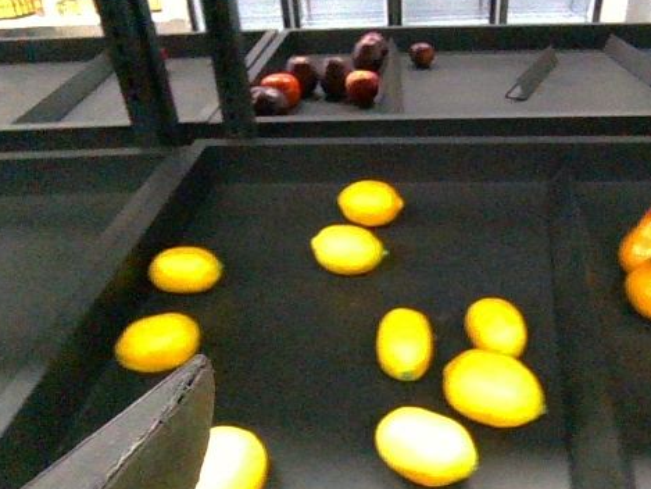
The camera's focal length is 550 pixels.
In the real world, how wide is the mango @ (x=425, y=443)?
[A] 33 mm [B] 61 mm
B
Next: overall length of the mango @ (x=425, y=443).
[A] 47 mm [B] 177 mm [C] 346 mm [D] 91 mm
D
